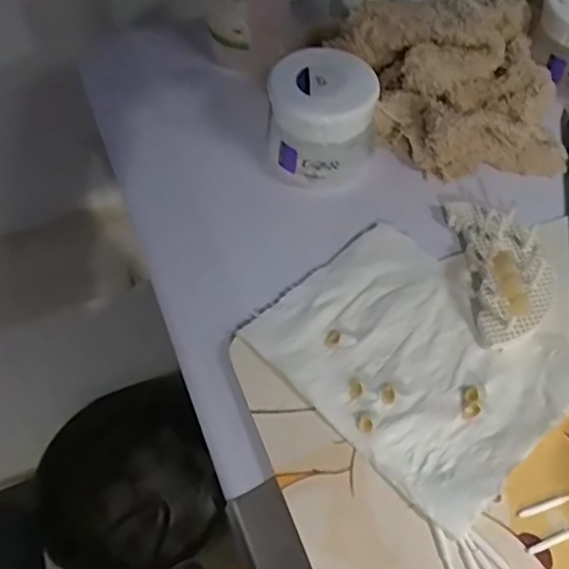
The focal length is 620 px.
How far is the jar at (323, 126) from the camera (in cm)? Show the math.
Endpoints: (323, 47), (323, 188)
Actual size ~ 7.0 cm
Size in the image = 188 - 47 = 141 px
Distance = focal length * actual size / size in the image = 620 * 7.0 / 141 = 30.8 cm
